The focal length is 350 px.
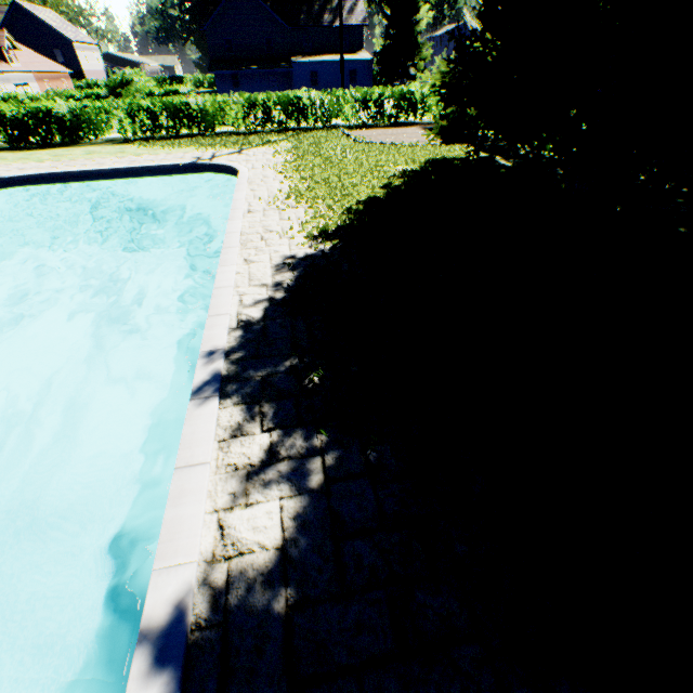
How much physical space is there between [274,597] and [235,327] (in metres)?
3.36

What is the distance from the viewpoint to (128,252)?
1451 cm

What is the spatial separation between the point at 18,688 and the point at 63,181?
51.4 feet

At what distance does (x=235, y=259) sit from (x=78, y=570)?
5197 mm

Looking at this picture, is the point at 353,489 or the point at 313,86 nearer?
the point at 353,489

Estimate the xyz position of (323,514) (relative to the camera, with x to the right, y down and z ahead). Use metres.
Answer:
(-0.19, 1.36, 2.79)

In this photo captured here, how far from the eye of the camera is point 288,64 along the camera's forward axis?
43375 millimetres

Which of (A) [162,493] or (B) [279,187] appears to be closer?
(A) [162,493]

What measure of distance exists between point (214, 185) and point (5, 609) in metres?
13.9

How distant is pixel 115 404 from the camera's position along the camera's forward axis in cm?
711

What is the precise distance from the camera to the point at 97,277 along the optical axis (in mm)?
12492

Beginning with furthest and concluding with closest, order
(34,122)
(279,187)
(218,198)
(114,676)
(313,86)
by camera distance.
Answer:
(313,86), (34,122), (218,198), (279,187), (114,676)

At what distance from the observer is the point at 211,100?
19.2 m

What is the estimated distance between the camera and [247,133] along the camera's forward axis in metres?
18.9

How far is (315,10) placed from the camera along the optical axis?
4484 centimetres

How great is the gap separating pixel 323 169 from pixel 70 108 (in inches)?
617

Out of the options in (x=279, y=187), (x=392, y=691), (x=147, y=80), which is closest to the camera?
(x=392, y=691)

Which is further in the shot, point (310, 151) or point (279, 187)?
point (310, 151)

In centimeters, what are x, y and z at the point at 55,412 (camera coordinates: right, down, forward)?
(-587, 132, 700)

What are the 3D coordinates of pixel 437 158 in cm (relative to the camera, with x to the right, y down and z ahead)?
(339, -696, 1283)

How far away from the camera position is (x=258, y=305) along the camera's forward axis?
17.4 feet

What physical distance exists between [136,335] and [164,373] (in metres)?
2.17

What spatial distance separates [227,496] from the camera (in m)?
2.94
